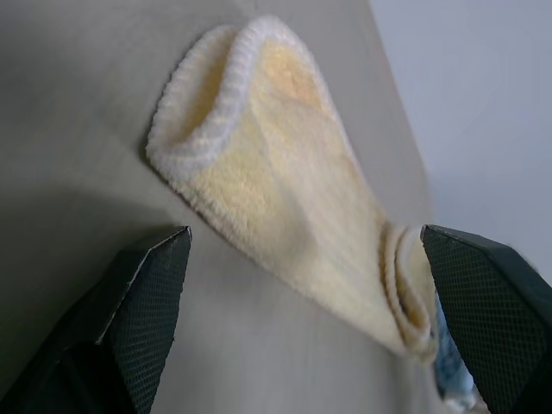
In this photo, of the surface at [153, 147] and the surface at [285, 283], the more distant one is the surface at [285, 283].
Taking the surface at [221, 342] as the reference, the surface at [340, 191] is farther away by 10.6 centimeters.
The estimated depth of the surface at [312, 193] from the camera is 17.2 centimeters.
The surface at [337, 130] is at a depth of 21.7 centimeters.
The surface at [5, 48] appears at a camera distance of 6.8 centimeters.
